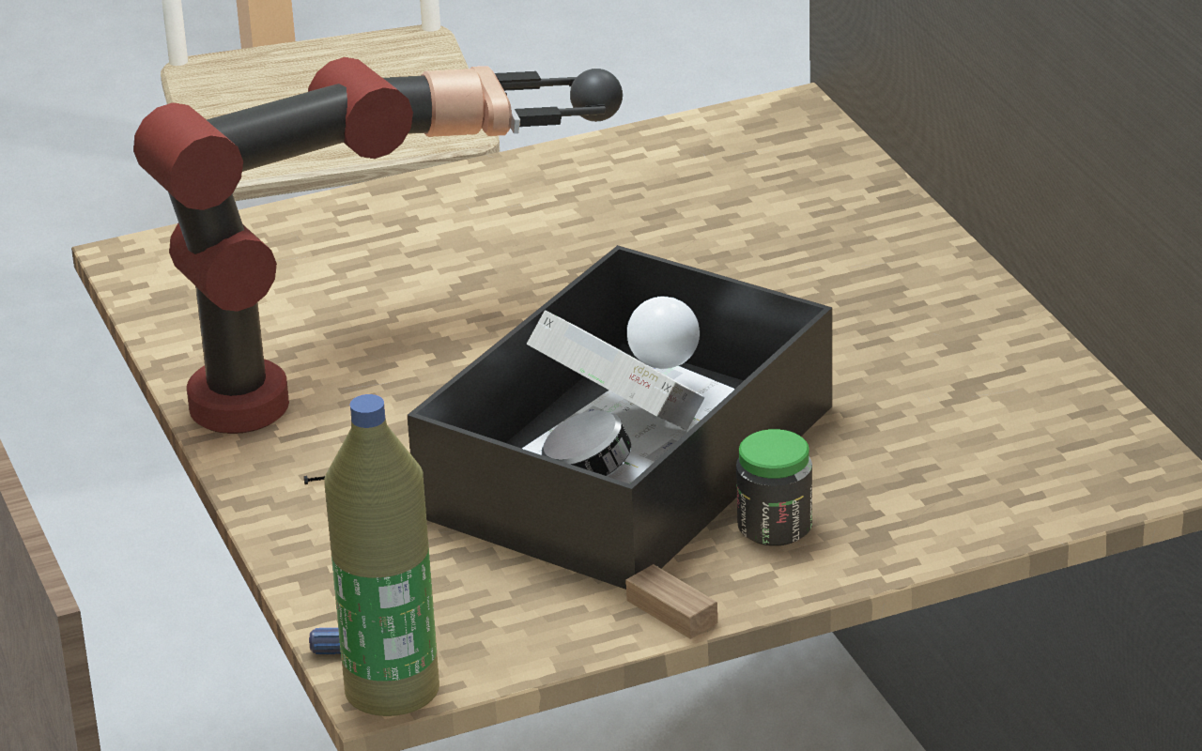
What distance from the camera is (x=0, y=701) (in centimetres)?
341.5

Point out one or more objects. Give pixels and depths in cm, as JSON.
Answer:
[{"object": "box", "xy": [615, 371], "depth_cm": 333.4}, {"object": "block", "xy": [671, 601], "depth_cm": 317.5}]

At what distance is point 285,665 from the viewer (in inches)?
176.65

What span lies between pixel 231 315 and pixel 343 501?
52.8cm

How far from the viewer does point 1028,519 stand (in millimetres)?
3312

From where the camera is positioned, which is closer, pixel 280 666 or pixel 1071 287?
pixel 1071 287

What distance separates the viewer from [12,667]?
324.9 centimetres

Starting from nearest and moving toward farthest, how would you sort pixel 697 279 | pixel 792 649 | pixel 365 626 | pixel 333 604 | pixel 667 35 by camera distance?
pixel 365 626 < pixel 333 604 < pixel 697 279 < pixel 792 649 < pixel 667 35

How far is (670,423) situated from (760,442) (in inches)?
6.23

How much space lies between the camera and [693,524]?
329.8cm

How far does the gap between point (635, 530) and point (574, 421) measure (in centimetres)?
18.2

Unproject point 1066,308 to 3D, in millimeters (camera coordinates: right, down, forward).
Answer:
(496, -72, 3601)

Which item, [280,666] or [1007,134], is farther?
[280,666]

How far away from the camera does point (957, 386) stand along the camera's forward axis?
11.559 ft

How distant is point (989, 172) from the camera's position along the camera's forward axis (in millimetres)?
3704

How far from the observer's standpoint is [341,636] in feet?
10.066

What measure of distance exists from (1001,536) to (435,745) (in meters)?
1.243

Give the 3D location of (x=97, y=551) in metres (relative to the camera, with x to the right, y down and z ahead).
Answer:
(-0.705, 0.246, 4.728)
